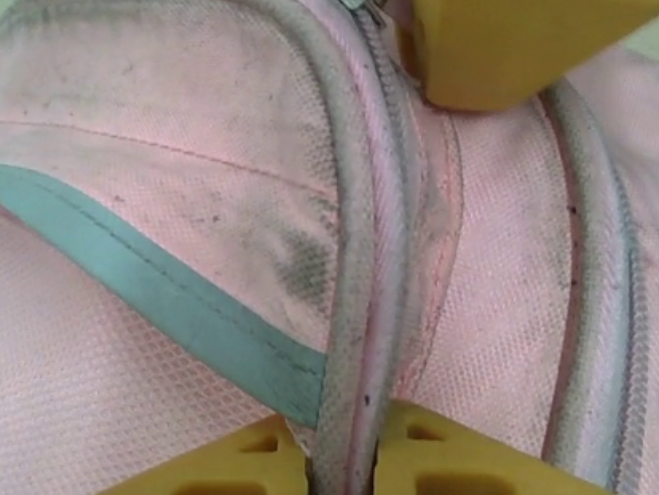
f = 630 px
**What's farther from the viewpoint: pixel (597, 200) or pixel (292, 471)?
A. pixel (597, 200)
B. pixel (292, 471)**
A

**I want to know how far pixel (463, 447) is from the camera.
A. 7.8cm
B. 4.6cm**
A

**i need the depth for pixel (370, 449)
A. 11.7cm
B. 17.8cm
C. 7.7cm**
C

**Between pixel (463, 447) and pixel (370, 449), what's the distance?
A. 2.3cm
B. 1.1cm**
B

